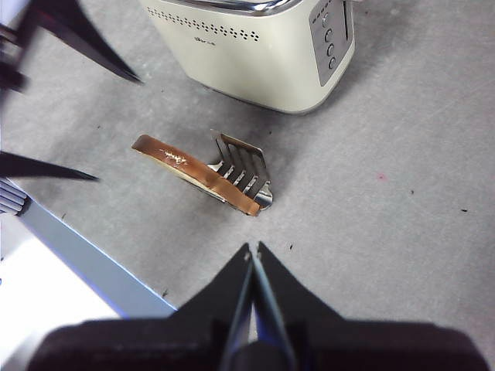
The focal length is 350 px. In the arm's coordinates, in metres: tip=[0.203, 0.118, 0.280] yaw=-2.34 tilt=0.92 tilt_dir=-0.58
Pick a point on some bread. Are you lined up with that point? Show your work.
Bread: at (194, 171)
Where the gripper would land if lowered straight down: (316, 345)
Offset right in the picture ≈ -0.090 m
Offset up in the picture ≈ 0.134 m
Picture right, in the arm's axes = (cos(yaw), sin(yaw)) = (cos(-2.34), sin(-2.34)) = (-0.696, -0.718)
Picture up, in the arm's axes = (-sin(yaw), cos(yaw)) = (0.718, -0.696)
Move = offset right × picture right + offset up × picture up = -0.090 × (-0.696, -0.718) + 0.134 × (0.718, -0.696) = (0.159, -0.029) m
New position = tip + move = (0.203, 0.118) + (0.159, -0.029) = (0.362, 0.089) m
Length of the move = √(0.159² + (-0.029)²) = 0.162 m
Lined up (within 0.02 m)? 0.162 ≥ 0.02, so no
